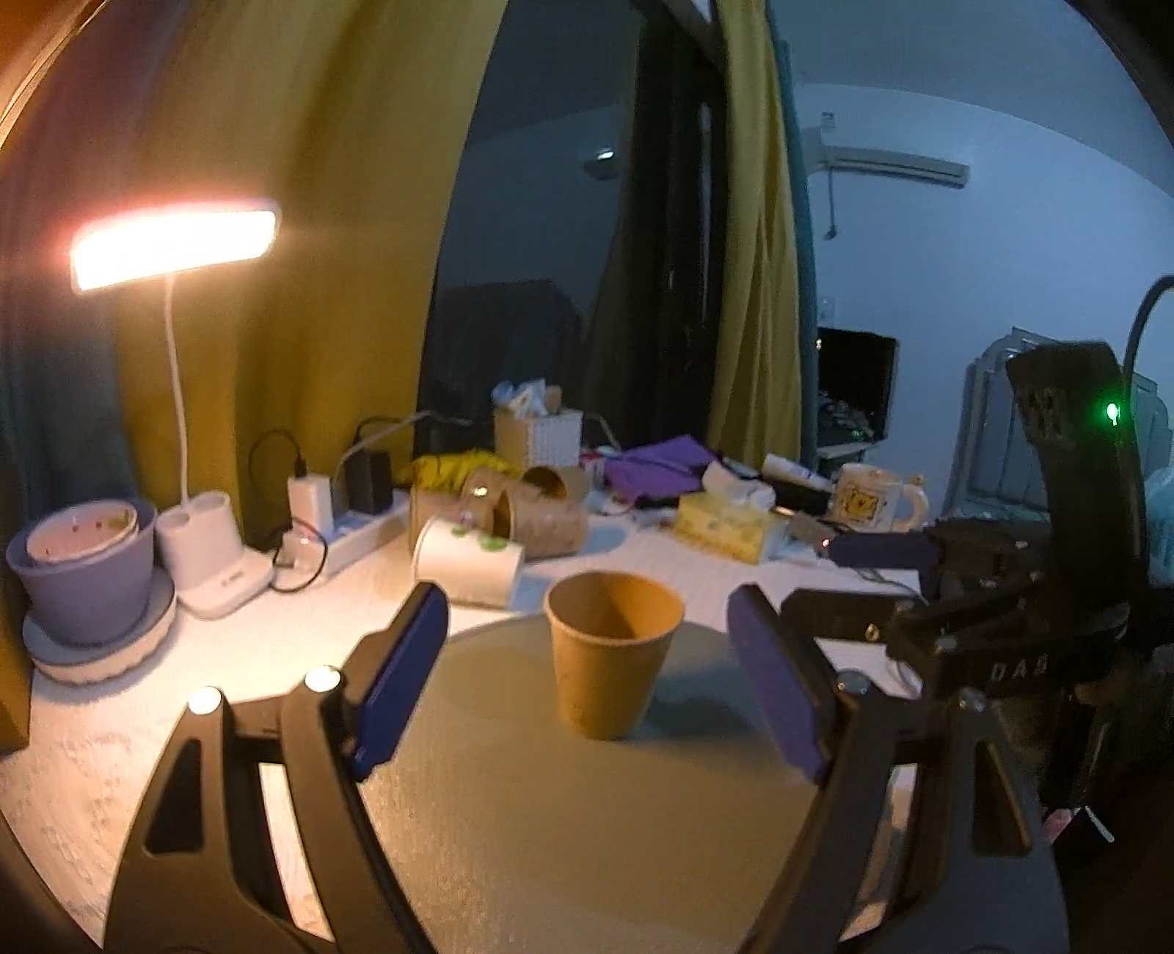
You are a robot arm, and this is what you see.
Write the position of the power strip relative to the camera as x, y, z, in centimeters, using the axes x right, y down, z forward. (-23.0, 5.9, 41.1)
